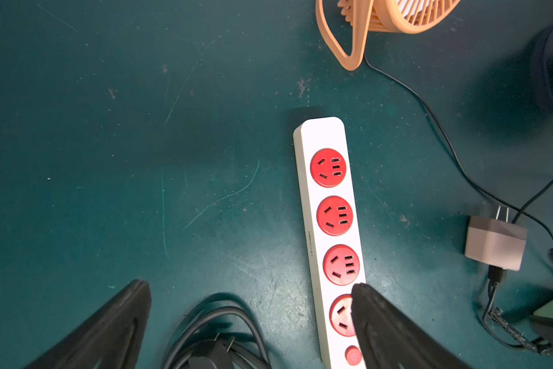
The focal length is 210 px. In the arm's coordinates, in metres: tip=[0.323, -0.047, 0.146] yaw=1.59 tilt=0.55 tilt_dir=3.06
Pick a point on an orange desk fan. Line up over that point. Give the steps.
Orange desk fan: at (376, 11)
Where the gripper would land: (243, 234)
Error right in the image ≈ 0.115 m
Error up in the image ≈ 0.190 m
Image right, in the arm's axes = (cos(yaw), sin(yaw)) = (cos(1.59), sin(1.59)) = (-0.019, 1.000)
Image up, in the arm's axes = (-sin(yaw), cos(yaw)) = (-1.000, -0.019)
Move = error right · image right + error up · image up = 0.115 · (-0.019, 1.000) + 0.190 · (-1.000, -0.019) = (-0.192, 0.111) m
Target = tip + move = (0.323, -0.047) + (-0.192, 0.111) = (0.131, 0.064) m
Distance to move = √((-0.192)² + 0.111²) = 0.222 m
Lined up to begin with (within 0.02 m)? 0.222 ≥ 0.02, so no
